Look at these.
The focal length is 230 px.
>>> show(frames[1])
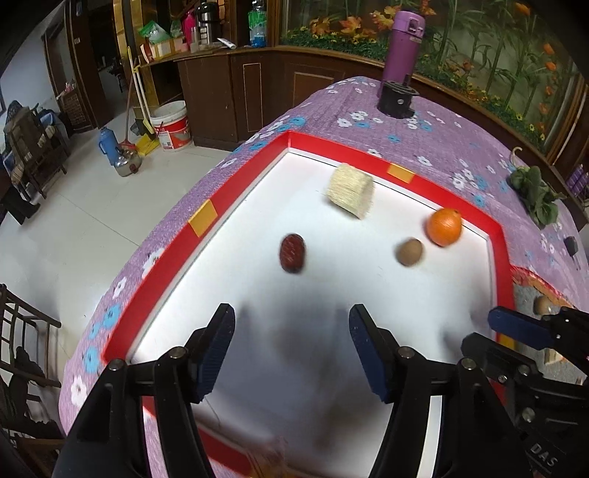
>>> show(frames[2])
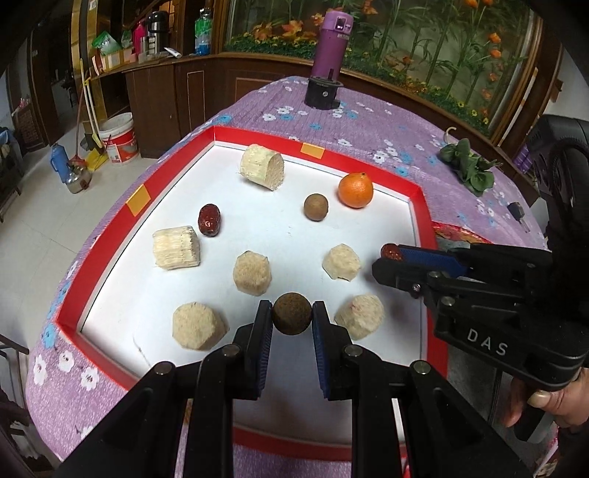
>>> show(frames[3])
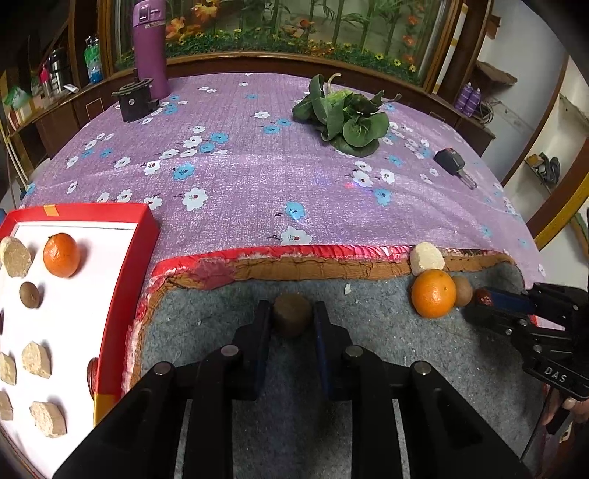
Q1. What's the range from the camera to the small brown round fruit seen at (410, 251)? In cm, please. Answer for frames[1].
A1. The camera sees the small brown round fruit seen at (410, 251) at a depth of 15.0cm.

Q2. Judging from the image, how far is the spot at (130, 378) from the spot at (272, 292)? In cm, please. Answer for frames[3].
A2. A straight line from the spot at (130, 378) to the spot at (272, 292) would be 10.1cm long.

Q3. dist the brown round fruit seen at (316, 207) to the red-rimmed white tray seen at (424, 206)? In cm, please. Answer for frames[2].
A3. A straight line from the brown round fruit seen at (316, 207) to the red-rimmed white tray seen at (424, 206) would be 12.5cm long.

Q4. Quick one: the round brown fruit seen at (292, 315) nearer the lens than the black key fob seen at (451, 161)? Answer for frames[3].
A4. Yep

